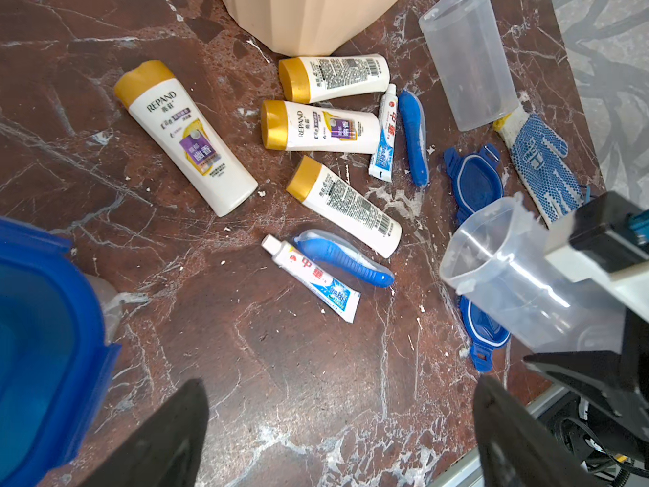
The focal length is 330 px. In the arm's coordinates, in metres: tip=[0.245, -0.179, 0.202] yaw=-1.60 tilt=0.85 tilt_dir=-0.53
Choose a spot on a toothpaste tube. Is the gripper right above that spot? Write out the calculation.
Toothpaste tube: pixel (381, 162)
Spot straight below the gripper: (221, 334)
Error right in the picture ≈ 0.150 m
Error up in the picture ≈ 0.158 m
Picture right, in the arm's axes = (cos(yaw), sin(yaw)) = (cos(-1.60), sin(-1.60)) = (-0.029, -1.000)
Picture up, in the arm's axes = (-sin(yaw), cos(yaw)) = (1.000, -0.029)
Move = error right × picture right + error up × picture up = 0.150 × (-0.029, -1.000) + 0.158 × (1.000, -0.029) = (0.154, -0.155) m
New position = tip + move = (0.245, -0.179) + (0.154, -0.155) = (0.399, -0.334) m
Length of the move = √(0.154² + (-0.155)²) = 0.218 m
Lined up (within 0.02 m)? 0.218 ≥ 0.02, so no
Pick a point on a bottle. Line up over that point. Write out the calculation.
Bottle: pixel (153, 94)
Spot straight below the gripper: (221, 334)
Error right in the picture ≈ -0.067 m
Error up in the picture ≈ 0.163 m
Picture right, in the arm's axes = (cos(yaw), sin(yaw)) = (cos(-1.60), sin(-1.60)) = (-0.029, -1.000)
Picture up, in the arm's axes = (-sin(yaw), cos(yaw)) = (1.000, -0.029)
Move = error right × picture right + error up × picture up = -0.067 × (-0.029, -1.000) + 0.163 × (1.000, -0.029) = (0.165, 0.062) m
New position = tip + move = (0.245, -0.179) + (0.165, 0.062) = (0.410, -0.117) m
Length of the move = √(0.165² + 0.062²) = 0.176 m
Lined up already (within 0.02 m)? 0.176 ≥ 0.02, so no
